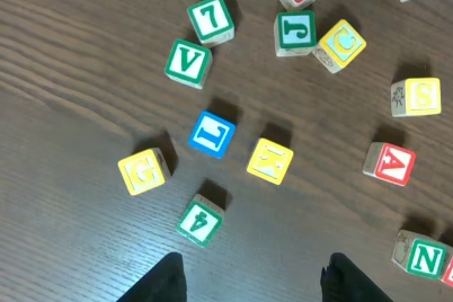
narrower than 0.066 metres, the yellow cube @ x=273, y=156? yes
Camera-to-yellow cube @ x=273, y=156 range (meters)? 0.299 metres
